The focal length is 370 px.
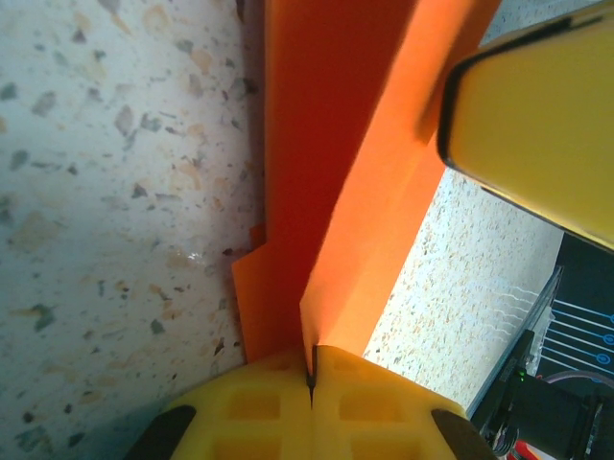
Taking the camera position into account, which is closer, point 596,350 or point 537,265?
point 537,265

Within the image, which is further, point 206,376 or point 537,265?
point 537,265

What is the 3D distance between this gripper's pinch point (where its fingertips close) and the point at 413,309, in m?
0.068

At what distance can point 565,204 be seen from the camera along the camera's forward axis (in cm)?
4.8

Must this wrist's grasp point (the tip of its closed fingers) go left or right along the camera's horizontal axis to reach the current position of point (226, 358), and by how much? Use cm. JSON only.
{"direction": "left", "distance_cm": 1.7}

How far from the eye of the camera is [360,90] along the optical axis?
0.211ft

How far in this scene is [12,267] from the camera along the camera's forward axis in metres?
0.044

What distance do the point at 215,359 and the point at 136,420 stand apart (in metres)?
0.017

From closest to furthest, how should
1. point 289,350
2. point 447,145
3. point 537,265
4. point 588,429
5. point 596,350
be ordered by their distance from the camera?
point 447,145
point 289,350
point 588,429
point 537,265
point 596,350

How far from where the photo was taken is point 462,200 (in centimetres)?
16.0

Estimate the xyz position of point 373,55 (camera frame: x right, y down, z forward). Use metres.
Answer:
(0.011, -0.029, 0.062)

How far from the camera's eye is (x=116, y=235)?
53 millimetres

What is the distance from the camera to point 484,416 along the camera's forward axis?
1.060 ft

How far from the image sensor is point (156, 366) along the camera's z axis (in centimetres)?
6.3

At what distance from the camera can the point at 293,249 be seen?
0.242 ft

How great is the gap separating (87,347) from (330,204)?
0.150ft

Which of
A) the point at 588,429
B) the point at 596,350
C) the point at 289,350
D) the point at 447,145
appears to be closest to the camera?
the point at 447,145

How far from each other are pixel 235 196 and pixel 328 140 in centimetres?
1.9

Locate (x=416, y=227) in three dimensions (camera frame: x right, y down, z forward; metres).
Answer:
(0.036, -0.001, 0.124)

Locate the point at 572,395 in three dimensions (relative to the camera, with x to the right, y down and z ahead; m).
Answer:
(0.250, 0.156, 0.348)

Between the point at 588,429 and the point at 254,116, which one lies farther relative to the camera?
the point at 588,429

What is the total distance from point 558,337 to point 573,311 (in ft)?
0.178

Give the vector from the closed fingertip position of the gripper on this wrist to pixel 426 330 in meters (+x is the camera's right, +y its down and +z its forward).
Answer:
(0.052, 0.011, 0.073)

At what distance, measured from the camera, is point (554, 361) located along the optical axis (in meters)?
0.635

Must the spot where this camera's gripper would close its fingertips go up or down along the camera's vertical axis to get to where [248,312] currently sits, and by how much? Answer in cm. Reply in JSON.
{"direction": "up", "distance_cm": 1.8}

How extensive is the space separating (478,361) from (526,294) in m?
0.145

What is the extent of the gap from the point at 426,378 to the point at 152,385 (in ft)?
0.511
